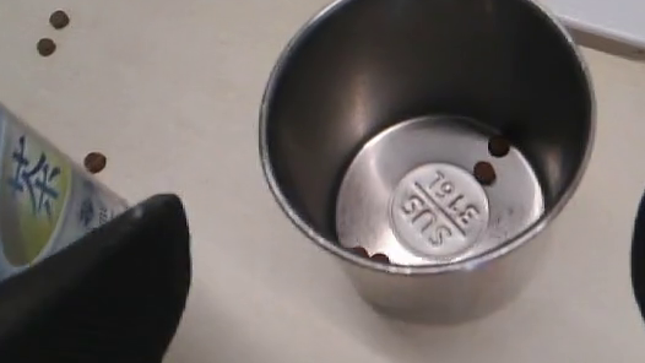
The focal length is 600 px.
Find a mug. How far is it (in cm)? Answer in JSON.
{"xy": [426, 117], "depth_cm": 23.8}
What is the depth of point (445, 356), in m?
0.199
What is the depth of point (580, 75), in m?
0.155
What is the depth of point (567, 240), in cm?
21.5
